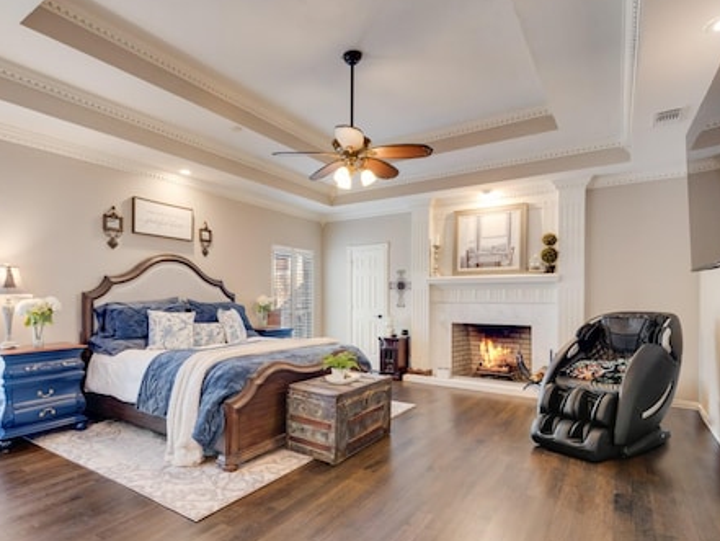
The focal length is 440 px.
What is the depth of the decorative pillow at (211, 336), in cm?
490.8
